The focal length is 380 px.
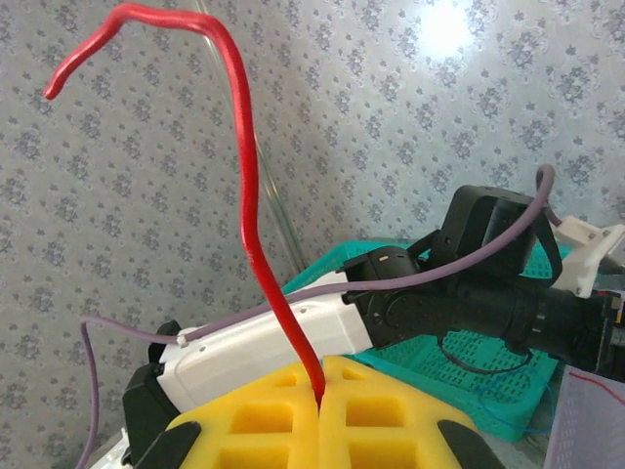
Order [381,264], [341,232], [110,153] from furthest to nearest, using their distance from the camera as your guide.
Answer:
1. [341,232]
2. [110,153]
3. [381,264]

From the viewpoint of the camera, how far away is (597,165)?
1.865ft

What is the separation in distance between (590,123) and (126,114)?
0.84 meters

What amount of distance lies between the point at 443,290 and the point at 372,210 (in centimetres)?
60.2

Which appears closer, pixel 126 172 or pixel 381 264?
pixel 381 264

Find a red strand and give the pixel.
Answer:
[244, 176]

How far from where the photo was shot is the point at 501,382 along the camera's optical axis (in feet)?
1.82

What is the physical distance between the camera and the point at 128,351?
81.5cm

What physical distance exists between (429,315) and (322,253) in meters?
0.80

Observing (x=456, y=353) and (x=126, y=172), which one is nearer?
(x=456, y=353)

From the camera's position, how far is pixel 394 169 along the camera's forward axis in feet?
2.63

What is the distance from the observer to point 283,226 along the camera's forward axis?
1.10 metres

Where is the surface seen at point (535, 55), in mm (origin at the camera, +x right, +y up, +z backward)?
(323, 262, -550)

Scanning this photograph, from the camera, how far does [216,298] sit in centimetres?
96.8

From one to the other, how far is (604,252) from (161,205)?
0.81 metres

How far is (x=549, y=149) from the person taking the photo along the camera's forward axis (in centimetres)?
59.9

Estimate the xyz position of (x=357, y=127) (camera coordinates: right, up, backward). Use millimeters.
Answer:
(93, 227, -807)

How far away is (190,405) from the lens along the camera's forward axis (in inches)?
12.64
